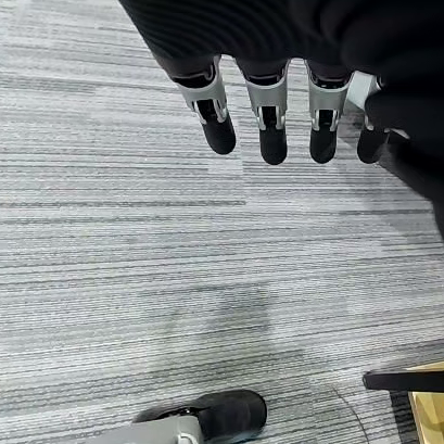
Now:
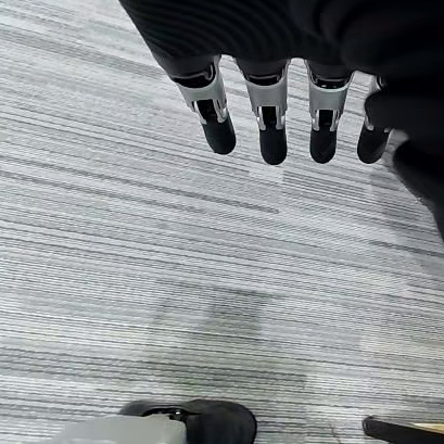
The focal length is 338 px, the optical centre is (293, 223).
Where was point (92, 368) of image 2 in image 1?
[95, 390]
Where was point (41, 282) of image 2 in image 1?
[22, 321]
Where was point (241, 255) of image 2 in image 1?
[218, 252]
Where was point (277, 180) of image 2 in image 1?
[238, 172]
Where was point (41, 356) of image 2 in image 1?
[42, 391]
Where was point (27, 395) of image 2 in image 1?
[38, 430]
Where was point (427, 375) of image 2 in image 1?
[413, 323]
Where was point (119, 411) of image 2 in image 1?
[132, 422]
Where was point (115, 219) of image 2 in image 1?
[81, 244]
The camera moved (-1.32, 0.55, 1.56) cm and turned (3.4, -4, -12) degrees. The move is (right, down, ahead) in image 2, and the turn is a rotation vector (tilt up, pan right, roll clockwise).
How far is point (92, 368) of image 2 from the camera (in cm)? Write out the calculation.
Same point in image 1: (95, 390)
Lens distortion: small
With the camera's turn undone = (95, 390) rotated by (-3.4, 4, 12) degrees = (89, 366)
Shift in x = 89 − 92 = -3 px, too small to triangulate
Depth by eye ≈ 49.5 cm
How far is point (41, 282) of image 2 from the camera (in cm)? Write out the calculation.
Same point in image 1: (22, 321)
Lens distortion: small
With the camera's turn undone = (22, 321) rotated by (-3.4, 4, 12) degrees = (40, 283)
Shift in x = 40 − 41 = -1 px, too small to triangulate
Depth by eye ≈ 51.9 cm
